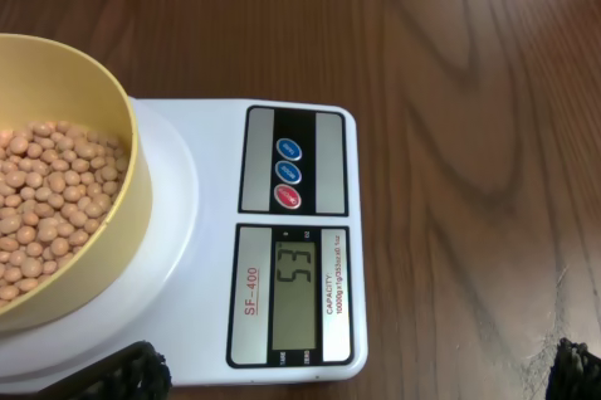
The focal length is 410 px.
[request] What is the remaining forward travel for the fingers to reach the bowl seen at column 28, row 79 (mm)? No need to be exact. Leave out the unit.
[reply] 113
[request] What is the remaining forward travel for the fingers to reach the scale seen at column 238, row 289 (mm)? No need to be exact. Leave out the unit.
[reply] 85
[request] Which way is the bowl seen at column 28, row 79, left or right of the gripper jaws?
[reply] left
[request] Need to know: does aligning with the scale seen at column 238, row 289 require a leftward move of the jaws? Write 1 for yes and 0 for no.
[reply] 1
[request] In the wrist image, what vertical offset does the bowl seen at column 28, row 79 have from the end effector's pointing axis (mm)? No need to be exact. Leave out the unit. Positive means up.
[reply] +52
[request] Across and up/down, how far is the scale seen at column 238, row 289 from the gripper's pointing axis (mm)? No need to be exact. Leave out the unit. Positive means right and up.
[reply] (-56, -37)
